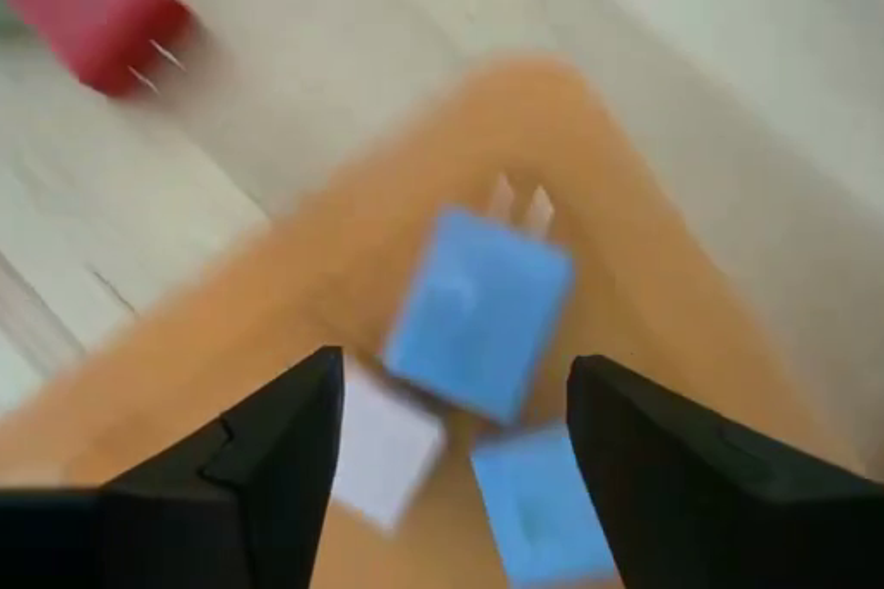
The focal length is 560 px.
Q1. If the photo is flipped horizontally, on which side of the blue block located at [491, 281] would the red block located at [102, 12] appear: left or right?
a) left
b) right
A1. b

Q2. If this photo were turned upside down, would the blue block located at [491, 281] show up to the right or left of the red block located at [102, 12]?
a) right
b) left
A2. b

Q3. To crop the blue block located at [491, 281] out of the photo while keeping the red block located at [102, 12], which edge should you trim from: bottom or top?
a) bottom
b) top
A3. a

